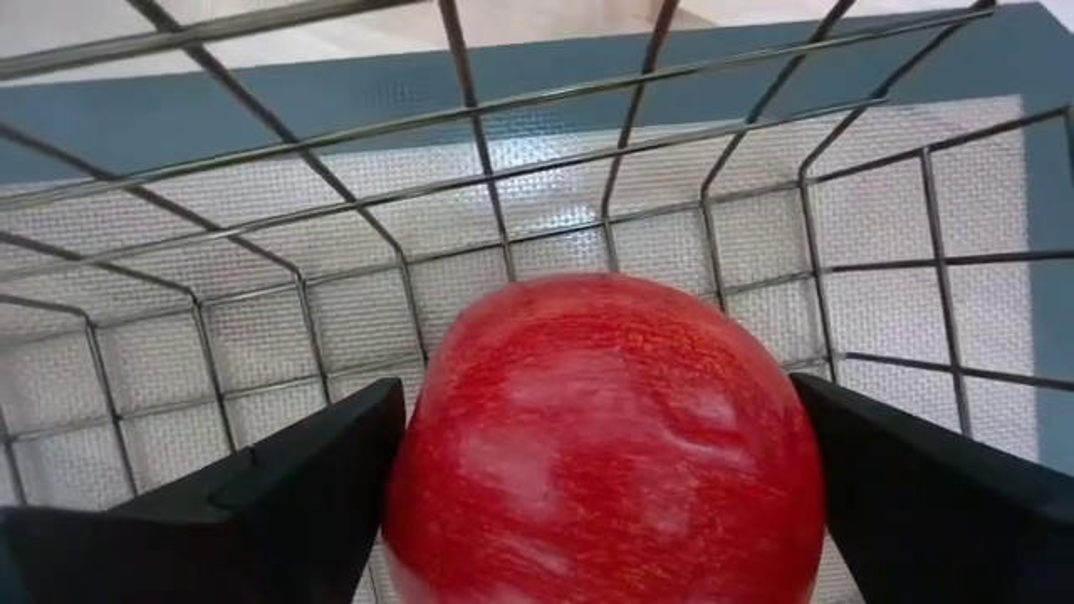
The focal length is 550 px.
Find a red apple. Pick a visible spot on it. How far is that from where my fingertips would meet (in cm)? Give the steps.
Where the fingertips would meet: at (592, 402), depth ≈ 11.0 cm
Red apple: at (606, 475), depth ≈ 7.2 cm
Forward = object depth − fingertip depth = 7.2 − 11.0 = -3.8 cm
Right of the fingertips ≈ -0.2 cm
Down from the fingertips ≈ 0.3 cm
Distance = √(forward² + right² + down²) = √((-3.8)² + (-0.2)² + 0.3²) = 3.8 cm
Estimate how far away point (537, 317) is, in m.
0.08
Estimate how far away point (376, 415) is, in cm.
9.2
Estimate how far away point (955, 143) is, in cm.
15.5
